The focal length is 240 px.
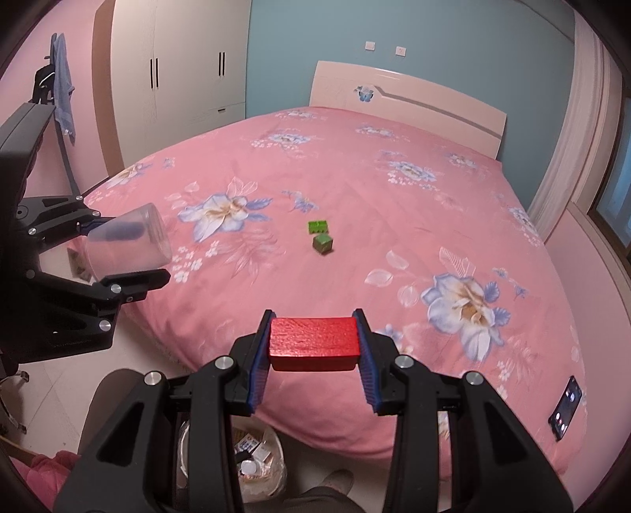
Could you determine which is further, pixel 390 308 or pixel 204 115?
pixel 204 115

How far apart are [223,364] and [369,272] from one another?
0.42 meters

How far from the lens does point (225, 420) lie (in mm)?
51

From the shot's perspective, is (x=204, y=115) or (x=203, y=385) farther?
(x=204, y=115)

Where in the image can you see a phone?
[565,407]

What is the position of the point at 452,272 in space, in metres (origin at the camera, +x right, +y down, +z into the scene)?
(0.316, 0.029, 0.481)

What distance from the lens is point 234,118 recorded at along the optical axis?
232.5cm

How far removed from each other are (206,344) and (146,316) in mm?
166

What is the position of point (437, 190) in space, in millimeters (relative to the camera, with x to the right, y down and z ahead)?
(476, -261, 815)

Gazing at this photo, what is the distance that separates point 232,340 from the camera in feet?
1.13

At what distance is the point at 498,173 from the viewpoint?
4.227ft

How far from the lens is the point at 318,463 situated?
572 millimetres

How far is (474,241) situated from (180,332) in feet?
2.47

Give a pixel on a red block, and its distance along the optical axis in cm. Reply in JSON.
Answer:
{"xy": [313, 341], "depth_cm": 10.0}

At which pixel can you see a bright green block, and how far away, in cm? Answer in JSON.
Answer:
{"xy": [318, 226], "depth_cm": 54.3}

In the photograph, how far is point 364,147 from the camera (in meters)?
1.09

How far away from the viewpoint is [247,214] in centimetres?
57.0

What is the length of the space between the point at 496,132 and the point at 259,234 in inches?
84.13

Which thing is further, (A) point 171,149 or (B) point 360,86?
(B) point 360,86

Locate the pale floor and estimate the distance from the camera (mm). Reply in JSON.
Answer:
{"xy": [150, 355], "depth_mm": 779}

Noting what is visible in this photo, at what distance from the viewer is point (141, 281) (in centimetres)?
13.0
